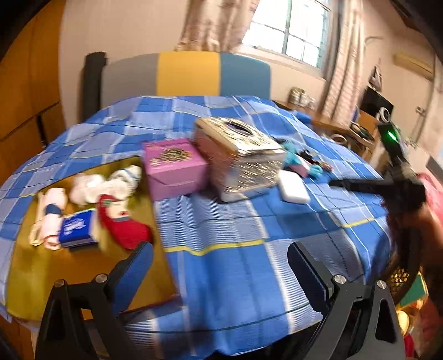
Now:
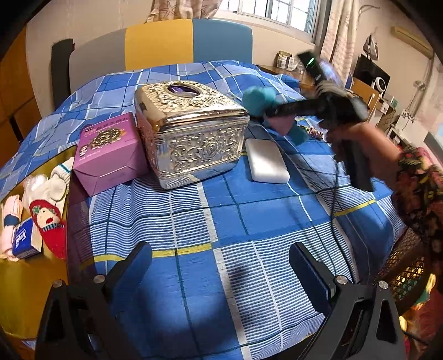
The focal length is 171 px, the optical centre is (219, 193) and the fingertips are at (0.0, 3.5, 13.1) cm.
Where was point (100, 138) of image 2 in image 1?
[168, 155]
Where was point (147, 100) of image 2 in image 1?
[217, 133]
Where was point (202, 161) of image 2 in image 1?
[255, 183]
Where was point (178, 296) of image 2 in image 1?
[242, 274]
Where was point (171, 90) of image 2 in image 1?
[229, 127]
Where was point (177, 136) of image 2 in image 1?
[244, 163]
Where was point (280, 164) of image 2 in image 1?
[303, 190]
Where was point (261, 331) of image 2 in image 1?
[300, 299]
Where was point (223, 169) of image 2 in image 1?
[262, 191]
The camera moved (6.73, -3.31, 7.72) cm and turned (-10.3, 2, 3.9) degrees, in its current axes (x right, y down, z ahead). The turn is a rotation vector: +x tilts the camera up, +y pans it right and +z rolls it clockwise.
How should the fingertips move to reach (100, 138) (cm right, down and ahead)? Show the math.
Match in image 1: (168, 155)
Lens distortion: too large to triangulate
Depth ~ 19.5 cm
Right of the camera ~ -17.5 cm
Down from the camera ~ -8.0 cm
Offset = (right, down, depth) - fingertips = (-17.5, -8.0, 19.5) - (0.0, 3.5, 13.1) = (-17.5, -11.5, 6.4) cm
Is that point where the fingertips would close? no
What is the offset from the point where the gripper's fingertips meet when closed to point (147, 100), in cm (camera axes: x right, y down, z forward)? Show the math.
Match in image 1: (217, 133)
Lens distortion: too large to triangulate
Depth ~ 17.8 cm
Right of the camera ~ -9.1 cm
Down from the camera ~ -11.8 cm
Offset = (right, down, depth) - fingertips = (-9.1, -11.8, 17.8) - (0.0, 3.5, 13.1) = (-9.1, -15.3, 4.7) cm
Is that point where the fingertips would close? no
